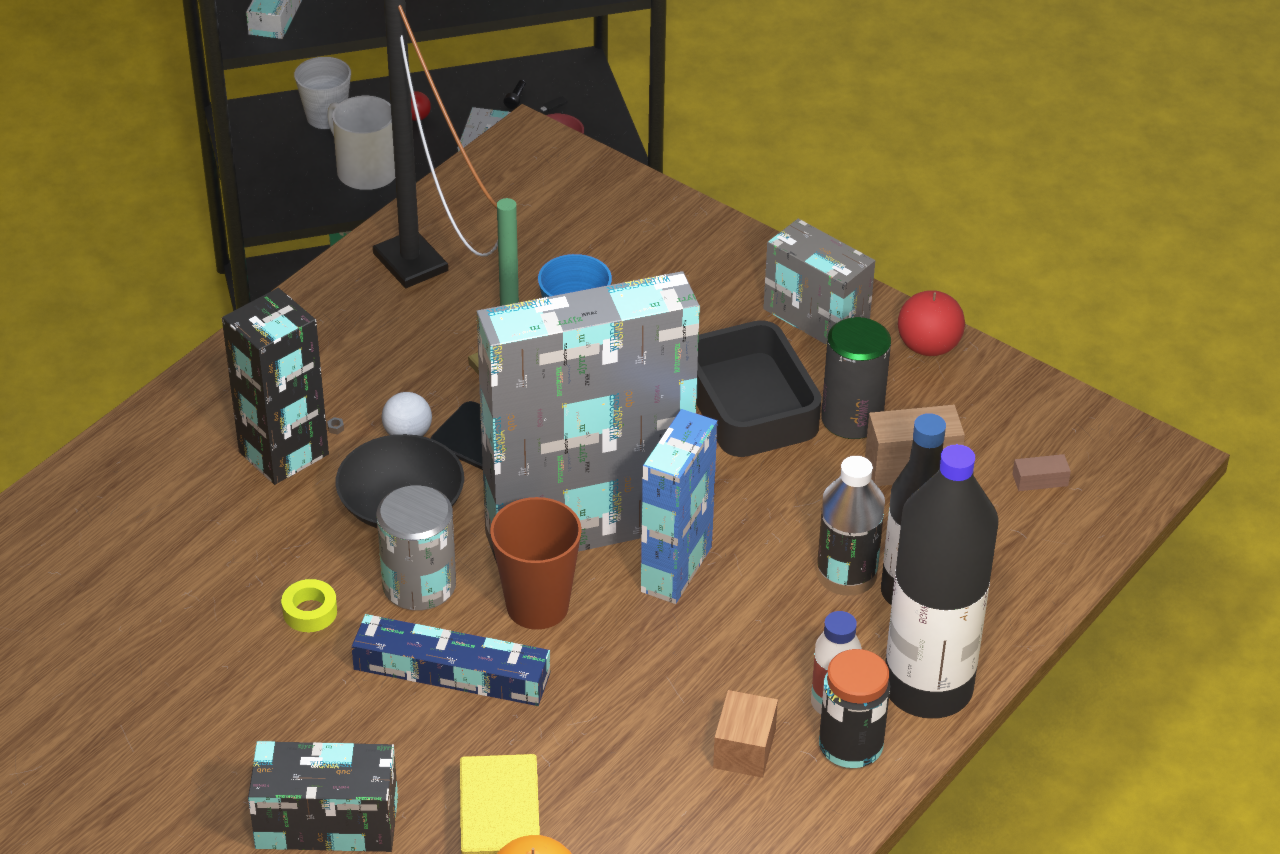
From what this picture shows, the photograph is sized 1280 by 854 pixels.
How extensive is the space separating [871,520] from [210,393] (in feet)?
2.461

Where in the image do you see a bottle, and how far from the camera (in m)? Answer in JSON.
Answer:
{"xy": [850, 530], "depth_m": 2.670}

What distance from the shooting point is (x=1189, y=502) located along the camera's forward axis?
111.97 inches

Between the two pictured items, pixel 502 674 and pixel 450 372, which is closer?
pixel 502 674

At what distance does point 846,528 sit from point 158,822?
0.715 metres

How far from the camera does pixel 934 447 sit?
2.583 m

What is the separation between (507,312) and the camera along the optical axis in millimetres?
2577

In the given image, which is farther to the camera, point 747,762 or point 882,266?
point 882,266

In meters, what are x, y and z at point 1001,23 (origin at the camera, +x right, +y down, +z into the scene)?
(0.626, -0.699, 4.728)

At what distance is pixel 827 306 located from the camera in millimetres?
2965

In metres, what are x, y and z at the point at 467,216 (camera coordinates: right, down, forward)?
(-0.199, -0.243, 3.155)

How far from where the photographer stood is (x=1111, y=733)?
3591mm

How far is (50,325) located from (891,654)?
76.66 inches

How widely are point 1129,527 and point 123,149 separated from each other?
2.194 meters

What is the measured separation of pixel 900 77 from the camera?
4.613m

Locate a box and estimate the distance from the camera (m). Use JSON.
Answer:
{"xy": [451, 659], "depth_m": 2.621}

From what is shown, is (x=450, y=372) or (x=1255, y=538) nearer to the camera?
(x=450, y=372)

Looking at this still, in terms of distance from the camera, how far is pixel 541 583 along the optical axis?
2639mm

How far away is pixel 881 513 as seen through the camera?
105.32 inches
